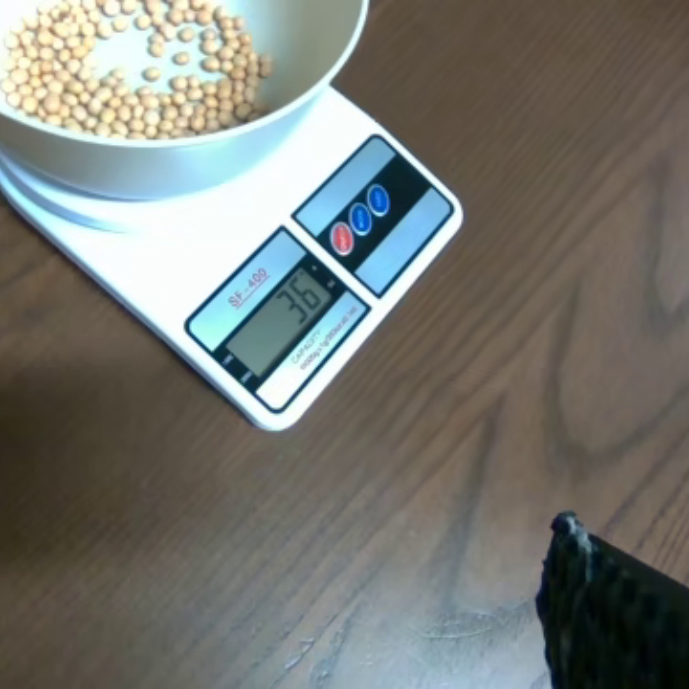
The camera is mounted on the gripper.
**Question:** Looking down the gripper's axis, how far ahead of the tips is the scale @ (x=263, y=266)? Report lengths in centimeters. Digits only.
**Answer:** 19.0

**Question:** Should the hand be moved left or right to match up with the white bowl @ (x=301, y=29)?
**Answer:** right

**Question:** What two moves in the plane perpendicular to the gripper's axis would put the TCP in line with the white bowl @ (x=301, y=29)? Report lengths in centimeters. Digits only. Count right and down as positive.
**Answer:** 1.8, -7.6

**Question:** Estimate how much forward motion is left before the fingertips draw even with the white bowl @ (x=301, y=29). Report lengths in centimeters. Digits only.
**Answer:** 22.1

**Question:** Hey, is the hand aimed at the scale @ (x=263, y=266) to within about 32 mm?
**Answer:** Yes

